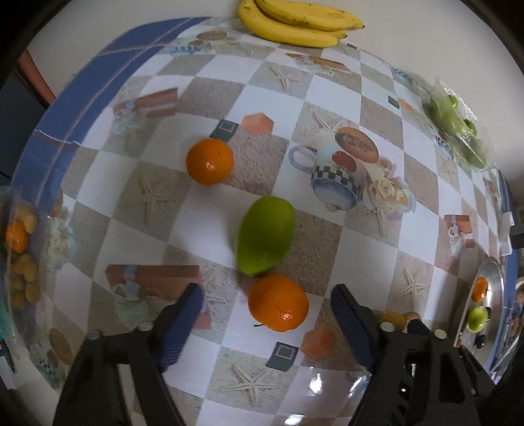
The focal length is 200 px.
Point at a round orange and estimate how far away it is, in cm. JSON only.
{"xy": [210, 160], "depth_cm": 13.3}
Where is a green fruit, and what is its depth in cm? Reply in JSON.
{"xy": [266, 231], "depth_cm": 12.5}
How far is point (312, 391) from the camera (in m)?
0.134
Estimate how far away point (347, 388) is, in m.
0.136
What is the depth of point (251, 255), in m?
0.126
